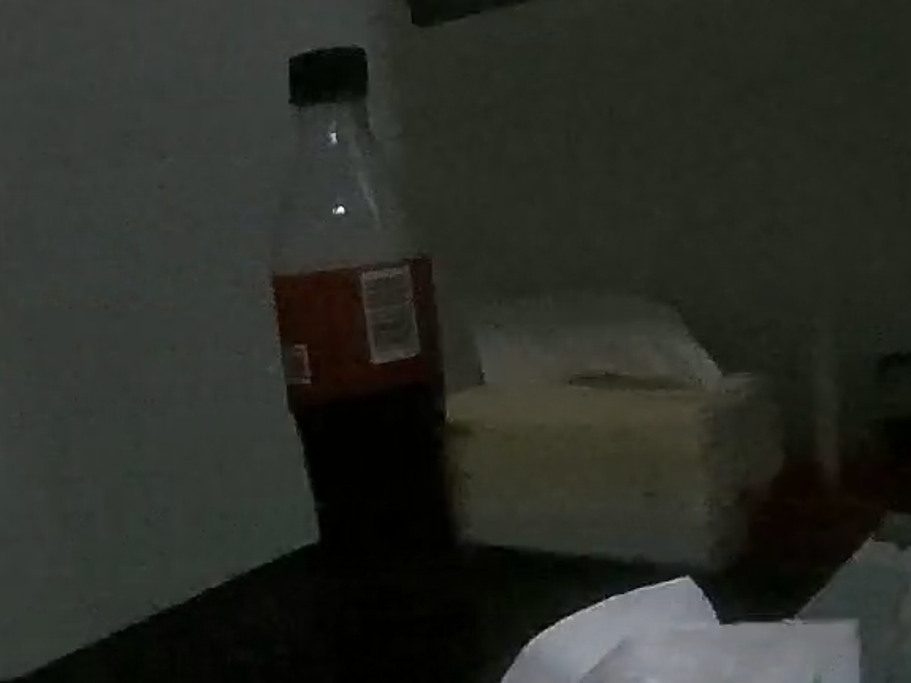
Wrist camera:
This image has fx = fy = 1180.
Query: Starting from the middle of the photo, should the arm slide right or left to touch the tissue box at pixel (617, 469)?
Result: right
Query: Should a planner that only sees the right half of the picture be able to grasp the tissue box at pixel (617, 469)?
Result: yes
